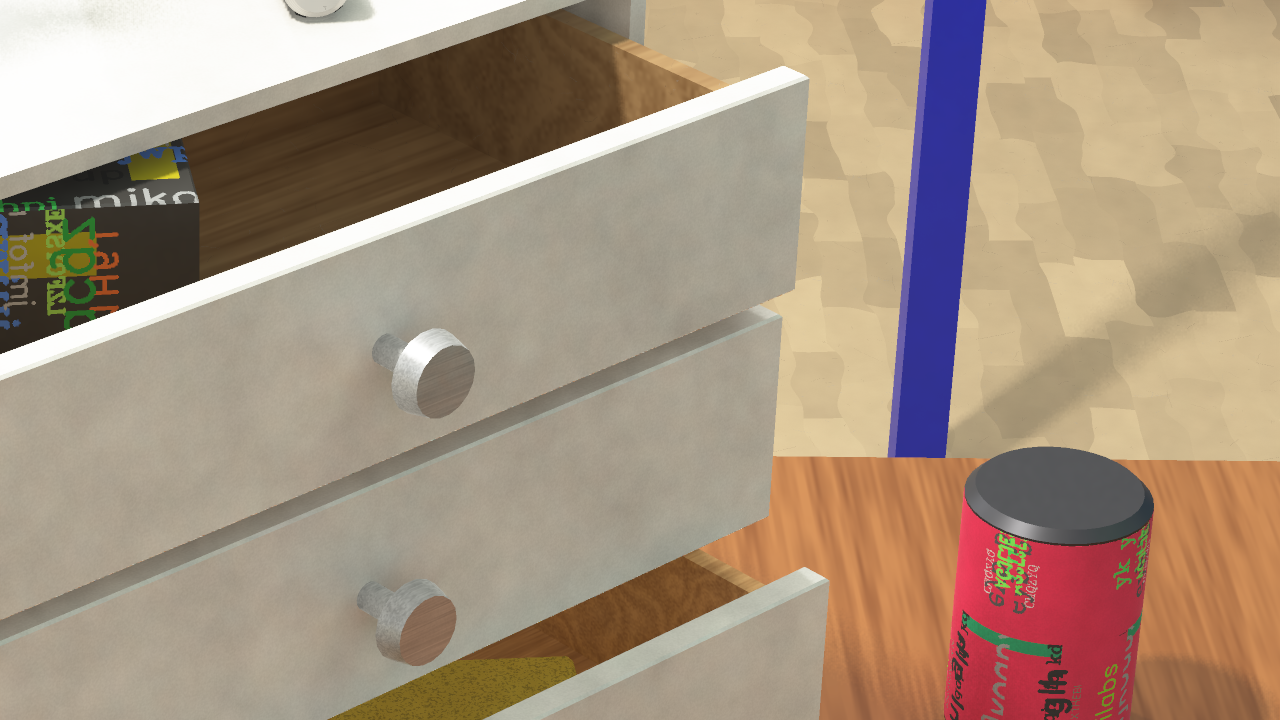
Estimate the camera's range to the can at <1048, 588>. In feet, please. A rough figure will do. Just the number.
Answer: 6
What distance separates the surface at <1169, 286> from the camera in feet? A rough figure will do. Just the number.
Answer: 12
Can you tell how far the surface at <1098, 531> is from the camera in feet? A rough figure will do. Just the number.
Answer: 6
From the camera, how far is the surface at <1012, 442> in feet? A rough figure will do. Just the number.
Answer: 11
